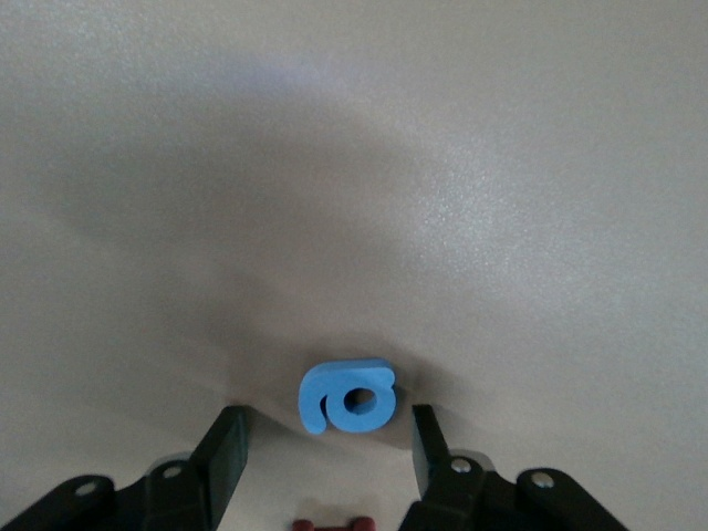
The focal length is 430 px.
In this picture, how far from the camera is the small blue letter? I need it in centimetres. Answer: approx. 14.2 centimetres
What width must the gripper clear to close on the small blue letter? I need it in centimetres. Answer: approx. 3.2 centimetres
